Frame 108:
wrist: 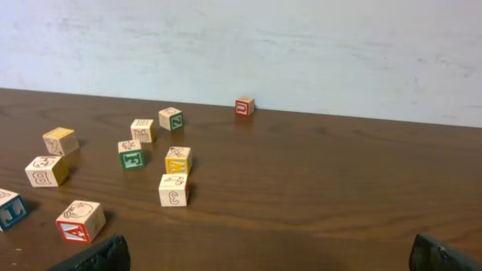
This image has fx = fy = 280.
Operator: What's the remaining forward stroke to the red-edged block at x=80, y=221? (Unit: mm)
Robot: Around 151mm forward.
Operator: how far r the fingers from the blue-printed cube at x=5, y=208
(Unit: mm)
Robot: 335mm away.
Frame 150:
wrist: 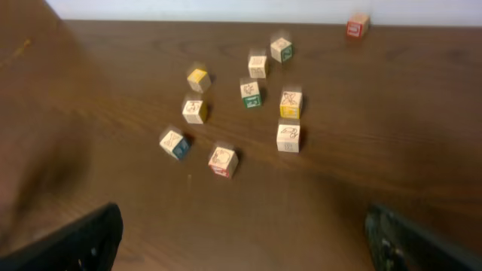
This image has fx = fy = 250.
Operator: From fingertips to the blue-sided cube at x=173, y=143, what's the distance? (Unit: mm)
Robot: 301mm away.
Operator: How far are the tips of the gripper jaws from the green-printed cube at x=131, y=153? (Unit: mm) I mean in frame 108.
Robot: It measures 352mm.
